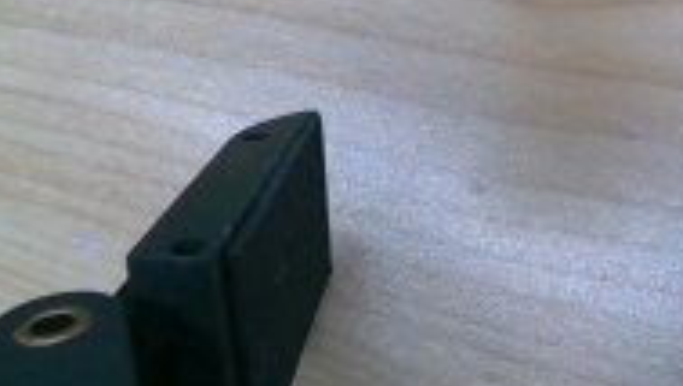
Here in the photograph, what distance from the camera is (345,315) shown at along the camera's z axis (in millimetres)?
108

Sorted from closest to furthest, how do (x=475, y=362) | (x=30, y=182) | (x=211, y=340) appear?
(x=211, y=340) < (x=475, y=362) < (x=30, y=182)

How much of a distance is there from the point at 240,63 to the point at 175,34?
13 millimetres

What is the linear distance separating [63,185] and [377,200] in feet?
0.15

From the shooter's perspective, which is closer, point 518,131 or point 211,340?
point 211,340

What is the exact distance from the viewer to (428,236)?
0.11 meters

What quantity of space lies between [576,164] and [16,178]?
82mm

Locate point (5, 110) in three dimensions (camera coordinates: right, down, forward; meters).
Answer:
(-0.050, -0.013, 0.131)

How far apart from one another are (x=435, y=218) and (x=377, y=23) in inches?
1.41

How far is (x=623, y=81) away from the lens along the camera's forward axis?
0.12 metres

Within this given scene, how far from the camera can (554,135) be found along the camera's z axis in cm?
11.4

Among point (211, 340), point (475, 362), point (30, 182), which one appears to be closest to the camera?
point (211, 340)

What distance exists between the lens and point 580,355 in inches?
3.95

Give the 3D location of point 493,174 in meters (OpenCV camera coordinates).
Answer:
(0.022, -0.003, 0.113)

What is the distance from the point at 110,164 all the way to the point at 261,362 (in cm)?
5.9

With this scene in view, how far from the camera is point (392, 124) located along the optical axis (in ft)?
0.39

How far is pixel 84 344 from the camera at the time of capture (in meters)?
0.07

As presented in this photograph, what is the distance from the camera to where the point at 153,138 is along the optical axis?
0.410 feet

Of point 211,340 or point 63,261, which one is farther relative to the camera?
point 63,261

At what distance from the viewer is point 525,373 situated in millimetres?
101

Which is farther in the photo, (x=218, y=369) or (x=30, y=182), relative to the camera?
(x=30, y=182)

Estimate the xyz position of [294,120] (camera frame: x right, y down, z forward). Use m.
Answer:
(-0.005, -0.008, 0.090)
